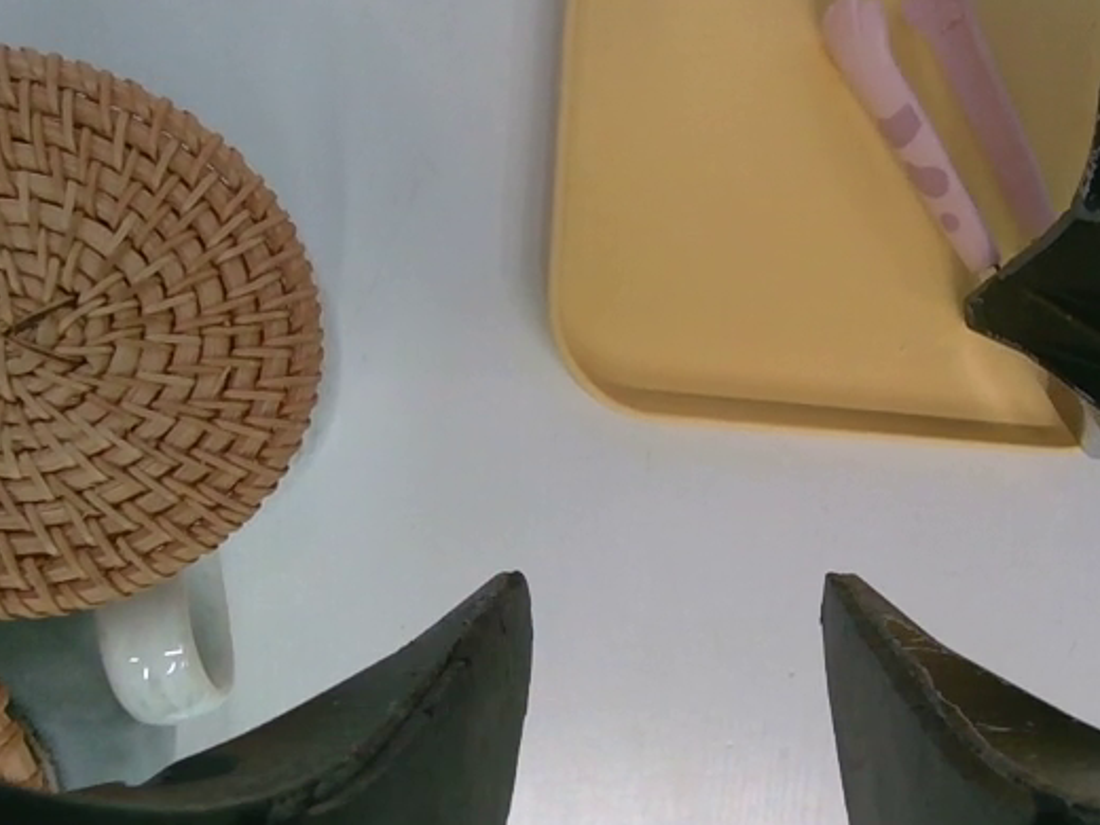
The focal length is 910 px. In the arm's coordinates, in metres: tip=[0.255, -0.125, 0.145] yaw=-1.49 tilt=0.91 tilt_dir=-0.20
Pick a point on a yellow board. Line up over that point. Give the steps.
Yellow board: pixel (758, 282)
Where the gripper would land: (530, 534)
Gap right in the image ≈ 0.076 m
Gap up in the image ≈ 0.080 m
Image right, in the arm's axes = (cos(yaw), sin(yaw)) = (cos(-1.49), sin(-1.49)) = (0.081, -0.997)
Image up, in the arm's axes = (-sin(yaw), cos(yaw)) = (0.997, 0.081)
Move = gap right · image right + gap up · image up = 0.076 · (0.081, -0.997) + 0.080 · (0.997, 0.081) = (0.086, -0.069) m
New position = tip + move = (0.255, -0.125) + (0.086, -0.069) = (0.341, -0.194) m
Distance to move = √(0.086² + (-0.069)²) = 0.110 m
Lined up before the move (within 0.02 m)? 0.110 ≥ 0.02, so no
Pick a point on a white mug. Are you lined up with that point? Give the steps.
White mug: pixel (161, 629)
Where the gripper would land: (530, 534)
Gap right in the image ≈ -0.087 m
Gap up in the image ≈ -0.011 m
Image right, in the arm's axes = (cos(yaw), sin(yaw)) = (cos(-1.49), sin(-1.49)) = (0.081, -0.997)
Image up, in the arm's axes = (-sin(yaw), cos(yaw)) = (0.997, 0.081)
Move = gap right · image right + gap up · image up = -0.087 · (0.081, -0.997) + (-0.011) · (0.997, 0.081) = (-0.018, 0.086) m
New position = tip + move = (0.255, -0.125) + (-0.018, 0.086) = (0.237, -0.039) m
Distance to move = √((-0.018)² + 0.086²) = 0.088 m
Lined up (within 0.02 m)? 0.088 ≥ 0.02, so no
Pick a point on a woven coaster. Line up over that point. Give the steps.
Woven coaster: pixel (56, 303)
Where the gripper would land: (530, 534)
Gap right in the image ≈ -0.098 m
Gap up in the image ≈ 0.050 m
Image right, in the arm's axes = (cos(yaw), sin(yaw)) = (cos(-1.49), sin(-1.49)) = (0.081, -0.997)
Image up, in the arm's axes = (-sin(yaw), cos(yaw)) = (0.997, 0.081)
Move = gap right · image right + gap up · image up = -0.098 · (0.081, -0.997) + 0.050 · (0.997, 0.081) = (0.042, 0.102) m
New position = tip + move = (0.255, -0.125) + (0.042, 0.102) = (0.297, -0.023) m
Distance to move = √(0.042² + 0.102²) = 0.110 m
Lined up before the move (within 0.02 m)? 0.110 ≥ 0.02, so no
